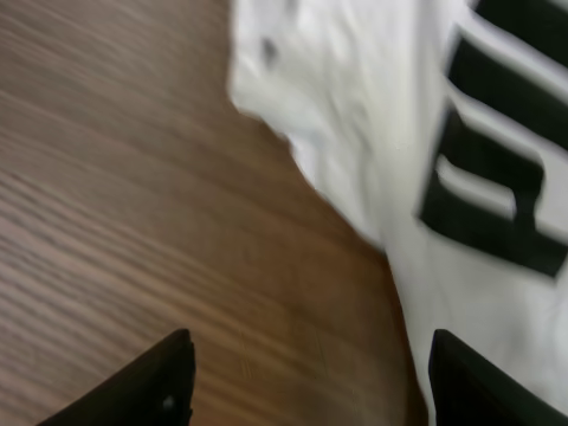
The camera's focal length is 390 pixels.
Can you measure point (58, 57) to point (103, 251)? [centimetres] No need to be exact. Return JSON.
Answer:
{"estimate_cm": 8}
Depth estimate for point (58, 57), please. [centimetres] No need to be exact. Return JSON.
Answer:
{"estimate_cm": 16}
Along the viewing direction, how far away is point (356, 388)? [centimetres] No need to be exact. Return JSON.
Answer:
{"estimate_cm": 19}
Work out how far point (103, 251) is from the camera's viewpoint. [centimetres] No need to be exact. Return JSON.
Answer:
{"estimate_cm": 17}
